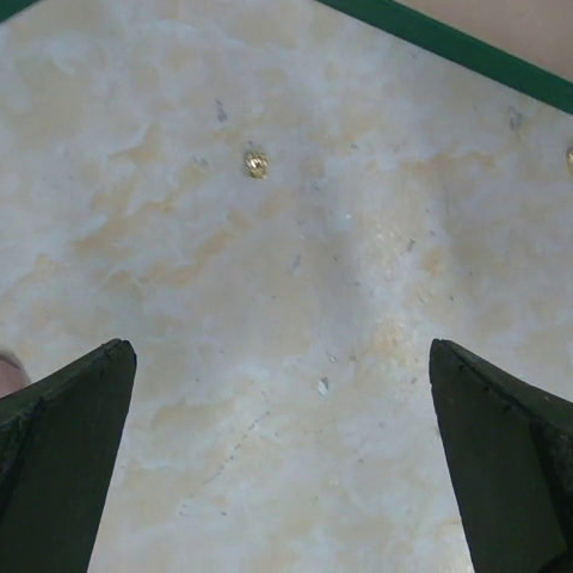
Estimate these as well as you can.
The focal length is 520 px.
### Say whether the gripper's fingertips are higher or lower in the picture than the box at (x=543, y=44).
lower

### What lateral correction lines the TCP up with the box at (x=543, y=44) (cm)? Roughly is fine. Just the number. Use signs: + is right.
+14

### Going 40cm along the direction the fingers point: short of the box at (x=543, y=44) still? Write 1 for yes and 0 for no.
0

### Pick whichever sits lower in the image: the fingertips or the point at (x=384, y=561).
the point at (x=384, y=561)

